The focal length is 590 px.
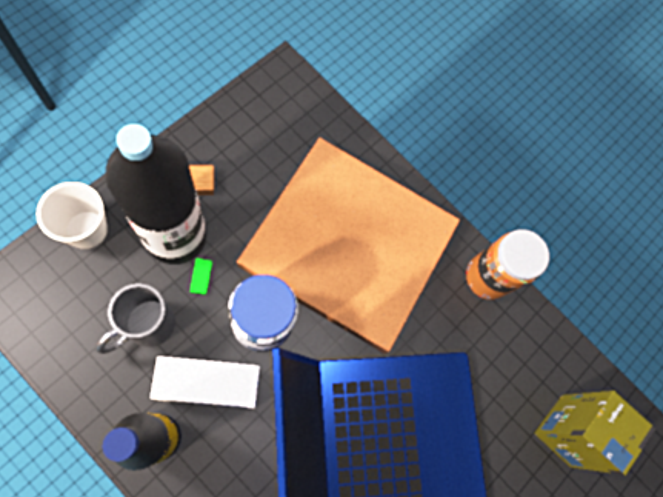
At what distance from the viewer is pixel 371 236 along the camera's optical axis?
0.87m

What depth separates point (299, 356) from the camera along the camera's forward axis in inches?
28.27

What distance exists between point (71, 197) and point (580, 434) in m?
0.73

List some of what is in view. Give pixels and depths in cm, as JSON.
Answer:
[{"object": "block", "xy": [205, 382], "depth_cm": 74.6}, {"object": "box", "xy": [596, 431], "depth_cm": 72.3}, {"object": "bottle", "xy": [142, 440], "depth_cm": 60.3}, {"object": "laptop", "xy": [380, 485], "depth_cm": 79.3}]

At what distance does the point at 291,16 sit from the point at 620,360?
1456 mm

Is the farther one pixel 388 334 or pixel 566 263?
pixel 566 263

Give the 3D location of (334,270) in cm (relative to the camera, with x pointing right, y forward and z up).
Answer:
(0.5, 84.8, -3.1)

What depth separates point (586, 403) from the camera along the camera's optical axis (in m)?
0.78

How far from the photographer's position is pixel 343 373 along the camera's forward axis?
32.60 inches

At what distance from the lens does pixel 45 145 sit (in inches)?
66.28

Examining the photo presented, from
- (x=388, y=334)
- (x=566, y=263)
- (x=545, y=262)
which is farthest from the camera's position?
(x=566, y=263)

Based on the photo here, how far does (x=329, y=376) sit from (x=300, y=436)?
0.15m

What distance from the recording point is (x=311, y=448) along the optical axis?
72.1 centimetres

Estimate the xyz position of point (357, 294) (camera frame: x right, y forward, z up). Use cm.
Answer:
(3.7, 84.2, -6.5)

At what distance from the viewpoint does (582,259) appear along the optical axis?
1785 millimetres

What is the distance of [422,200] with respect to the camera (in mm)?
894

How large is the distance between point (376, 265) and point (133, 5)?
142.3 cm
